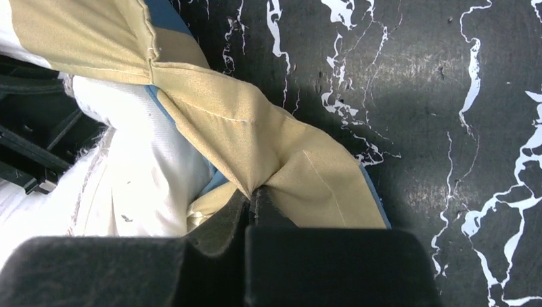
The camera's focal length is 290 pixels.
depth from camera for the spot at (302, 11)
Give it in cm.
The depth is 23.4 centimeters.
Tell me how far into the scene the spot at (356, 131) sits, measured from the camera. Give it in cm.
Looks like 23.5 centimeters.
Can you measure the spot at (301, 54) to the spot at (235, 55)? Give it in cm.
6.2 centimeters or so.
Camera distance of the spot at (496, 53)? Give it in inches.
Approximately 7.6 inches.
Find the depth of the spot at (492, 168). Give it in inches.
8.1 inches from the camera.
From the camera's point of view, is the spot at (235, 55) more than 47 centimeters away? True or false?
false
